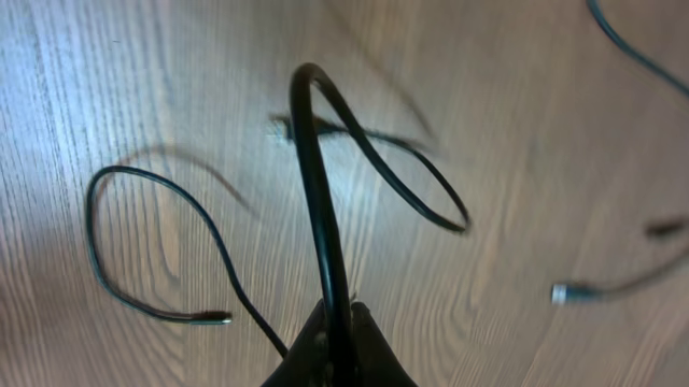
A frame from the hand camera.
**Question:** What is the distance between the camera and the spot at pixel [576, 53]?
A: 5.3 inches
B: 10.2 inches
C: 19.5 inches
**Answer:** B: 10.2 inches

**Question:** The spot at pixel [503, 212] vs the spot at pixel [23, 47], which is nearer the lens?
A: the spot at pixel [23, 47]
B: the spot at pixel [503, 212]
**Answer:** A: the spot at pixel [23, 47]

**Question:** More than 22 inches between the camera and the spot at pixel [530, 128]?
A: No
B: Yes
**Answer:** A: No

